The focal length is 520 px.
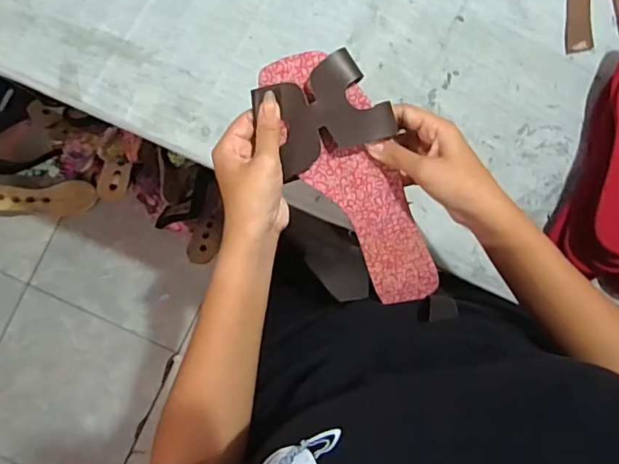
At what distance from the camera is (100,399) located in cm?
134.6

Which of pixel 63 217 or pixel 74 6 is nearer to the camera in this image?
pixel 74 6

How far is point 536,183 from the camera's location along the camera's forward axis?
0.550 m

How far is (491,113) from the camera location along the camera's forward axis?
552 mm

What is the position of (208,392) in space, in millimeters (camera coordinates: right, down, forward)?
(-70, 116, 387)

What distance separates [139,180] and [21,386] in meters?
0.614

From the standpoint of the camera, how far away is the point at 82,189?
1.327 metres

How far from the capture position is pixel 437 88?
557mm

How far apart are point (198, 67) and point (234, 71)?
38mm

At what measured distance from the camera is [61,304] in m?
1.356

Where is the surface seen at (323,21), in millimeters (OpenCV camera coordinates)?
(17, -232, 568)

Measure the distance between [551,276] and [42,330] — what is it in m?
1.309

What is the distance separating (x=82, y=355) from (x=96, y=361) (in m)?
0.035

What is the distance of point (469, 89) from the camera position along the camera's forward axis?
0.554 meters

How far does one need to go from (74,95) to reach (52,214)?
0.869 m

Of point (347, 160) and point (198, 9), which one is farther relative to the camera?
point (198, 9)

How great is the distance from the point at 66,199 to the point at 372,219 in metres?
1.104

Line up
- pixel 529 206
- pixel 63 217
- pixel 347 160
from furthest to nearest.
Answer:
pixel 63 217 → pixel 529 206 → pixel 347 160

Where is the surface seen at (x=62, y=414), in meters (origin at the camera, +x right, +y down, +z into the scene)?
(-0.588, 0.441, 1.333)

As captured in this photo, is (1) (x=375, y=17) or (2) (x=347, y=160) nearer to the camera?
(2) (x=347, y=160)

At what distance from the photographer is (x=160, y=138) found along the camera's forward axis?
56.7cm

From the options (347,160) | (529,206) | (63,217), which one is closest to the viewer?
(347,160)

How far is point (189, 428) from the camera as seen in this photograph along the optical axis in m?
0.384
